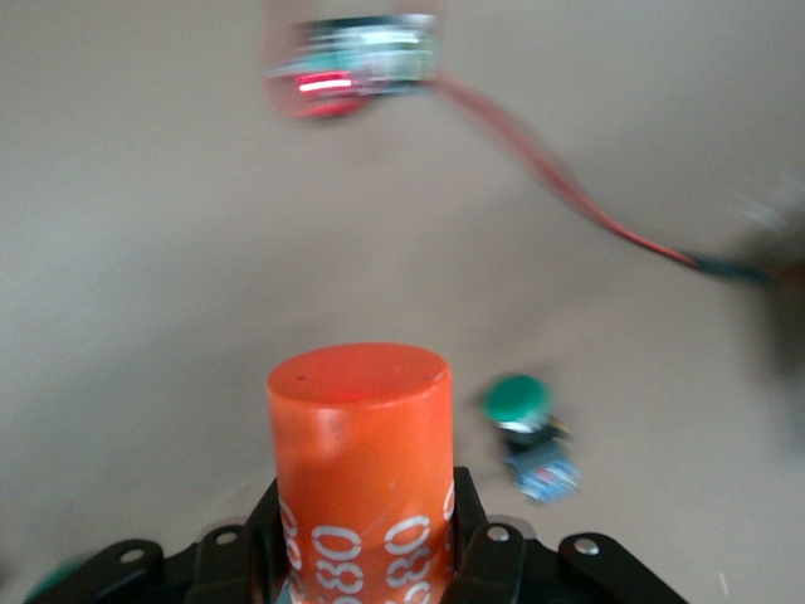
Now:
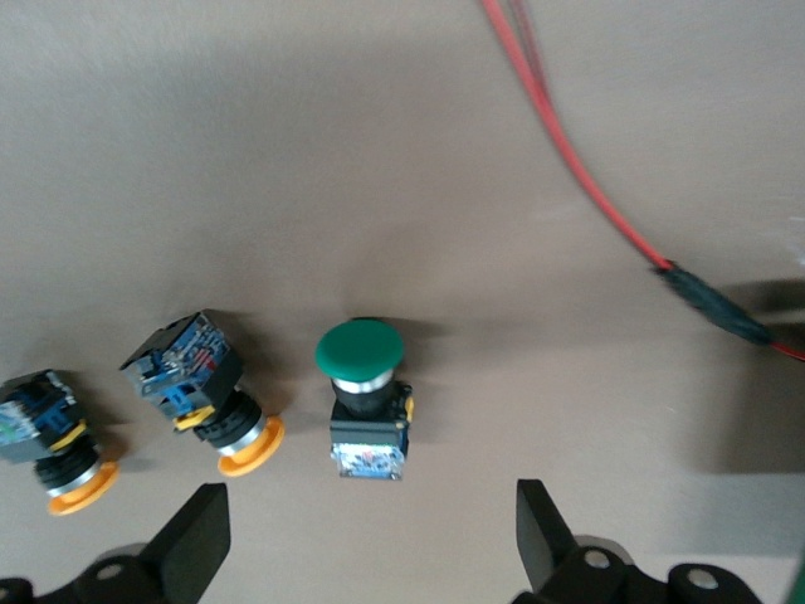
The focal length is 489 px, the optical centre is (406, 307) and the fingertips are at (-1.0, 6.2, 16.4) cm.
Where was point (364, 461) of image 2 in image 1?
[546, 483]
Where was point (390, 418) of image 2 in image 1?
[547, 437]
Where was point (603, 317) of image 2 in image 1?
[653, 306]
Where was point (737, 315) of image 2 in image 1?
[731, 266]
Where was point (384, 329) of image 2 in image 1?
[525, 378]
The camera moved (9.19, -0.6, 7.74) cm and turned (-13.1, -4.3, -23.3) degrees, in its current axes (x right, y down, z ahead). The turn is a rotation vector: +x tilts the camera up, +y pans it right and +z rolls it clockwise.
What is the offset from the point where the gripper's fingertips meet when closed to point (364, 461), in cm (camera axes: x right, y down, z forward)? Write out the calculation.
Match in image 1: (546, 483)
Lens distortion: small
With the camera's turn undone = (546, 483) rotated by (13.1, 4.3, 23.3) degrees = (519, 415)
Disparity in x = 519 − 364 = 155 px
Pixels from centre = 519 − 406 = 113 px
Depth = (focal length × move right − pixels from centre × move ahead) / disparity = (489 × 9.19 − 113 × 7.74) / 155 = (4493.91 − 874.62) / 155 = 3619.29 / 155 = 23.4 cm
Right of the camera = (x − centre x) × depth / focal length = (364 − 406) × 23.4 / 489 = -2.0 cm
Down from the camera = (y − centre y) × depth / focal length = (461 − 307) × 23.4 / 489 = 7.4 cm
From the fingertips = (right, down, depth) − fingertips = (-2.0, 7.4, 23.4) − (-1.0, 6.2, 16.4) = (-1.0, 1.2, 7.0) cm
Would closing now pinch that exact spot? no
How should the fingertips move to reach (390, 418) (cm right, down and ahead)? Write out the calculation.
Match in image 1: (547, 437)
Lens distortion: small
With the camera's turn undone = (547, 437) rotated by (13.1, 4.3, 23.3) degrees = (539, 377)
Disparity in x = 539 − 390 = 149 px
Pixels from centre = 539 − 406 = 133 px
Depth = (focal length × move right − pixels from centre × move ahead) / disparity = (489 × 9.19 − 133 × 7.74) / 149 = (4493.91 − 1029.42) / 149 = 3464.49 / 149 = 23.3 cm
Right of the camera = (x − centre x) × depth / focal length = (390 − 406) × 23.3 / 489 = -0.8 cm
Down from the camera = (y − centre y) × depth / focal length = (418 − 307) × 23.3 / 489 = 5.3 cm
From the fingertips = (right, down, depth) − fingertips = (-0.8, 5.3, 23.3) − (-1.0, 6.2, 16.4) = (0.2, -0.9, 6.9) cm
Would closing now pinch that exact spot? no
